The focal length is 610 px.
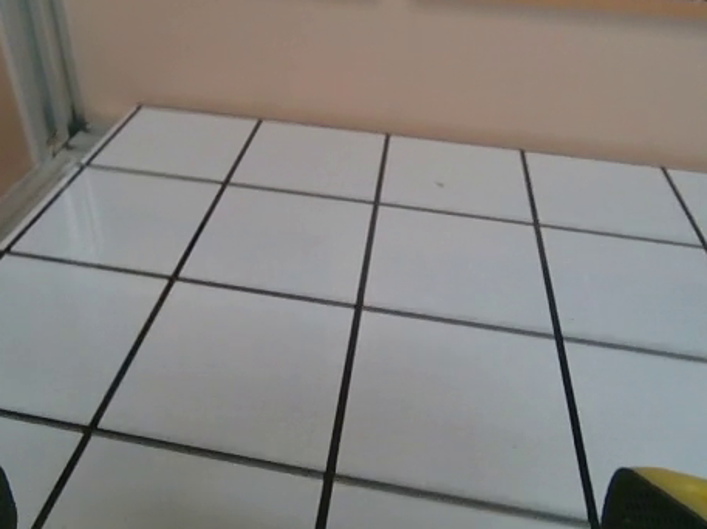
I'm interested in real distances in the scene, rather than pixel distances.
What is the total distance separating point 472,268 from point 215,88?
254 millimetres

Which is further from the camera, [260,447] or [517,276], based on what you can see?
[517,276]

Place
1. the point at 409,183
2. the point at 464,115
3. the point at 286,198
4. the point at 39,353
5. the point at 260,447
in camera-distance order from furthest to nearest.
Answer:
the point at 464,115 → the point at 409,183 → the point at 286,198 → the point at 39,353 → the point at 260,447

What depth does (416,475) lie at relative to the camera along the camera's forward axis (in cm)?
24.2

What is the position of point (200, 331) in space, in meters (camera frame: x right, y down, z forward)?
(-0.075, 0.033, 0.293)

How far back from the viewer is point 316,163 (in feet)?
1.41

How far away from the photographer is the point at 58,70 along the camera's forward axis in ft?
1.50

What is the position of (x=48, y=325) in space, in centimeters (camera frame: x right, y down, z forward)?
(-14.9, 3.0, 28.6)

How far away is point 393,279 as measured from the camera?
13.28 inches

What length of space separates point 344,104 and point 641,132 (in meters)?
0.21

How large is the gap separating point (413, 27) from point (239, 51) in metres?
0.13

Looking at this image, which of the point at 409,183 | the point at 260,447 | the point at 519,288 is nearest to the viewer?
the point at 260,447

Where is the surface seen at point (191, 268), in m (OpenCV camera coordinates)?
(-0.089, 0.002, 0.330)

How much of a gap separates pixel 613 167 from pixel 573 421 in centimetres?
24.7

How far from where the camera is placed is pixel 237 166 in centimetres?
42.0

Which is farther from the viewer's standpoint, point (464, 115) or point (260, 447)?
point (464, 115)

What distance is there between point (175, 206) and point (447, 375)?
0.20 m

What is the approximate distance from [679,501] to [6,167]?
0.48 m

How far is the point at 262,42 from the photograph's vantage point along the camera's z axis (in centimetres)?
44.7

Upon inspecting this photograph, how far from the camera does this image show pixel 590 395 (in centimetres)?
28.5

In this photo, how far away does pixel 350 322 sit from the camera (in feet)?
1.01

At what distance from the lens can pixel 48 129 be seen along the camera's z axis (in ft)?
1.54

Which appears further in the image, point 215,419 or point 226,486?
point 215,419
